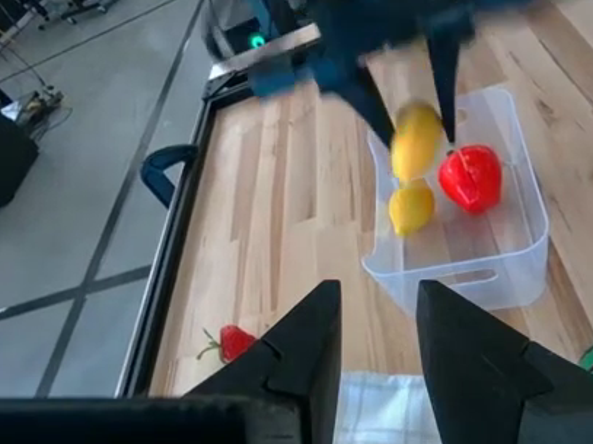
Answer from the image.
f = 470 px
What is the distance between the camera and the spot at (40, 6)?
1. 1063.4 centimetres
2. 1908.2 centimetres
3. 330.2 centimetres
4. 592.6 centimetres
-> 4. 592.6 centimetres
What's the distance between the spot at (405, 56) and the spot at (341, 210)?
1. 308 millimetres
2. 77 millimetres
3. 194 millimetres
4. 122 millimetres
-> 1. 308 millimetres
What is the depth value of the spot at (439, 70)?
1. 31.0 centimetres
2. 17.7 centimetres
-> 1. 31.0 centimetres
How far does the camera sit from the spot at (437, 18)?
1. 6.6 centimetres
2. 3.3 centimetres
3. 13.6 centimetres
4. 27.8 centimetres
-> 4. 27.8 centimetres
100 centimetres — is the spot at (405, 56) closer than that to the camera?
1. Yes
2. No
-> 1. Yes
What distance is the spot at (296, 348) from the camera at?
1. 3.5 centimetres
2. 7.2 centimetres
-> 2. 7.2 centimetres
